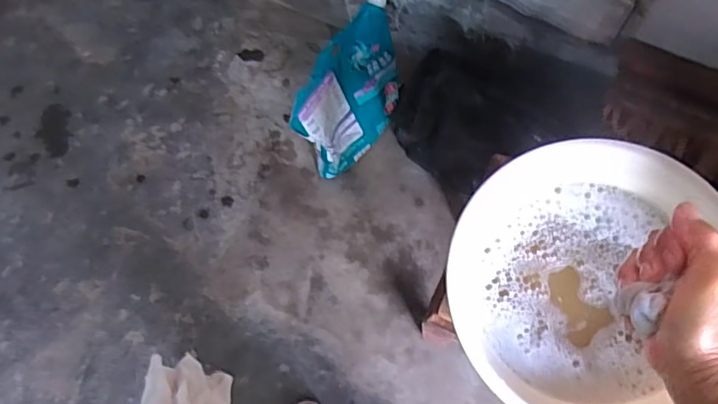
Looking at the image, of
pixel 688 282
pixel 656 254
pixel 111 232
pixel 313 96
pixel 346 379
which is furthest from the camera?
pixel 111 232

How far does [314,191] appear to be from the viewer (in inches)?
51.50

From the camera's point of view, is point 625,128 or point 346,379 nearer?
point 625,128

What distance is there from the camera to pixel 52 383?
124.8 cm

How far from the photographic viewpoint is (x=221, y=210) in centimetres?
133.3

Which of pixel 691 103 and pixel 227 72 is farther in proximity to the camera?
pixel 227 72

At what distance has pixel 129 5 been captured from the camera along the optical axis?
5.046 feet

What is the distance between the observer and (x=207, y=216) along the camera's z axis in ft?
4.388

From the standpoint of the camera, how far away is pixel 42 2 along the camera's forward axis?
156.2 centimetres

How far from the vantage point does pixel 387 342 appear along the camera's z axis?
3.951ft

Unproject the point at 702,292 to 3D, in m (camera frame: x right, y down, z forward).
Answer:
(0.210, 0.055, 0.330)

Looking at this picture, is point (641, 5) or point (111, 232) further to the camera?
point (111, 232)

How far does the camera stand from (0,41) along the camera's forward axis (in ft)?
5.031

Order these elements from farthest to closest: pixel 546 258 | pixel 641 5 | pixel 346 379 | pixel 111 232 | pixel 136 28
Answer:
pixel 136 28 → pixel 111 232 → pixel 346 379 → pixel 641 5 → pixel 546 258

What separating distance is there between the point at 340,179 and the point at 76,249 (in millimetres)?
663

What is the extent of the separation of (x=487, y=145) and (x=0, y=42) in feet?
4.370

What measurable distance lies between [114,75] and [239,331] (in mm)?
746

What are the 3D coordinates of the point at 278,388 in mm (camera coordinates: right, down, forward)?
(-176, 408, 1204)

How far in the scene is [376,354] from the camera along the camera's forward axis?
1.200 meters

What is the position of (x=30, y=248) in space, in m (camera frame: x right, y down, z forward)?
(-0.799, 0.114, 1.362)

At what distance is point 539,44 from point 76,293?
3.863ft

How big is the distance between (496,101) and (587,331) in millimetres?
512

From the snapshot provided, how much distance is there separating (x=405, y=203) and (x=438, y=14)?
17.02 inches
